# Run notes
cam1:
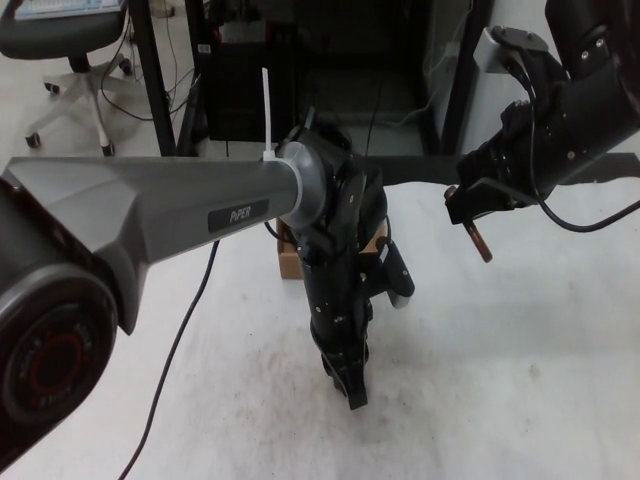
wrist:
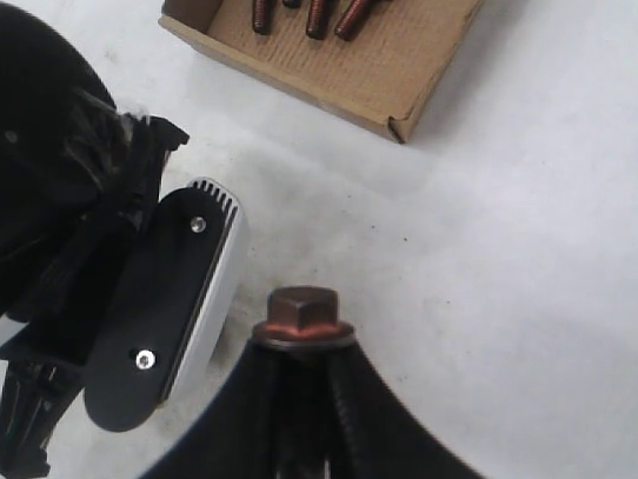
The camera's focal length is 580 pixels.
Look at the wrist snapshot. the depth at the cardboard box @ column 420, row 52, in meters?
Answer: 0.315 m
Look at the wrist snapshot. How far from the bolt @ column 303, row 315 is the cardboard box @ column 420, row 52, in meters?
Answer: 0.247 m
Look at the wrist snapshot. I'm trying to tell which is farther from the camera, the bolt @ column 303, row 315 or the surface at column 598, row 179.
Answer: the surface at column 598, row 179
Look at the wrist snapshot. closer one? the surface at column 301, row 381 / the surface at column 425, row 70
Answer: the surface at column 301, row 381
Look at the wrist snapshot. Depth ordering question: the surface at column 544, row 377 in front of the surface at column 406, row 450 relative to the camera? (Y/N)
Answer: N
